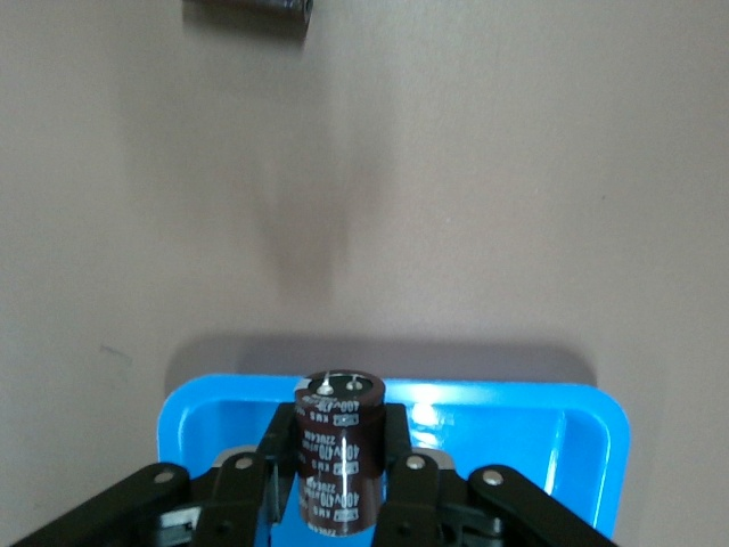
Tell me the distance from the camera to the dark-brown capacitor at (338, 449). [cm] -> 13.4 cm
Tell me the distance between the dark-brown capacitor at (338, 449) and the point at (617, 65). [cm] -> 24.0 cm
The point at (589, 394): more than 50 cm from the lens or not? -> no
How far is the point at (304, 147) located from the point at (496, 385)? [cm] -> 16.4 cm
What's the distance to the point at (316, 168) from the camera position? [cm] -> 23.9 cm
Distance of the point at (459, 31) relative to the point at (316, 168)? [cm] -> 10.3 cm
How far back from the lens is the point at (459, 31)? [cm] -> 22.8 cm
